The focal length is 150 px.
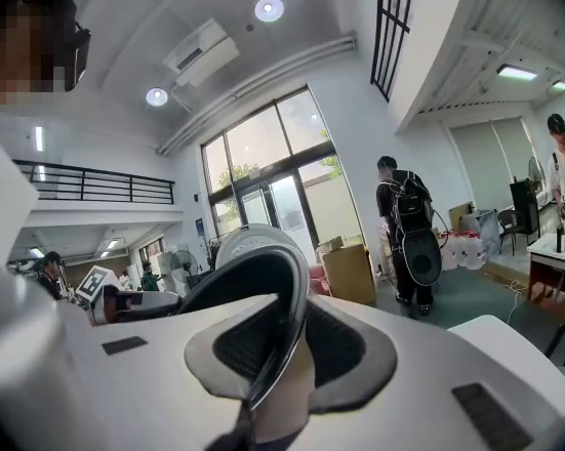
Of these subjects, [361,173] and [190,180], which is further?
[190,180]

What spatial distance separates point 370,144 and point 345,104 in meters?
1.039

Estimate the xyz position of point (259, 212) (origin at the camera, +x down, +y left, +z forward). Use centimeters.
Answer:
(-30.0, 53.1, 361.1)

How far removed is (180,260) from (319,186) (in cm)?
374.5

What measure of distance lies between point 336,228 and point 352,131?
1934mm

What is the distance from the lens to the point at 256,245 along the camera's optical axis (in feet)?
1.256

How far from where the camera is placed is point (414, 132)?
201.7 centimetres

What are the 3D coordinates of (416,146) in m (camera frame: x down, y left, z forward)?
(-1.448, -2.443, 2.041)

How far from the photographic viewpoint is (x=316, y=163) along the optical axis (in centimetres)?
307.7

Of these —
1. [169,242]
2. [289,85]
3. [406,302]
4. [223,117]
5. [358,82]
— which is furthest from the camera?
[169,242]

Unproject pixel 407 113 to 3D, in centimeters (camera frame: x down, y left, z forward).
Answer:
(-167.0, -184.0, 155.3)

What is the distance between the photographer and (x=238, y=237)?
1.312ft

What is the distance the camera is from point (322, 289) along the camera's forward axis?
5.204 feet

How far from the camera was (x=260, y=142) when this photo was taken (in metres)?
3.519

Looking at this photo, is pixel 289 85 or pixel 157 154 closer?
pixel 289 85

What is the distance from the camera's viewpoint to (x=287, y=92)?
3.136 m

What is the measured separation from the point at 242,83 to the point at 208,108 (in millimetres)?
1060

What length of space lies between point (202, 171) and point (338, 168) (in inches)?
144.46

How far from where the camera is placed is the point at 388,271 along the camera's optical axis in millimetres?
2142

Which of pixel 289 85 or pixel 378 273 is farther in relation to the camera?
pixel 289 85

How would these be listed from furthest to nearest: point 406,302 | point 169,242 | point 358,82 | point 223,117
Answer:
point 169,242 → point 223,117 → point 358,82 → point 406,302

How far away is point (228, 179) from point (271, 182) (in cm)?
127.4

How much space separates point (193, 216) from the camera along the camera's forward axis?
3990mm
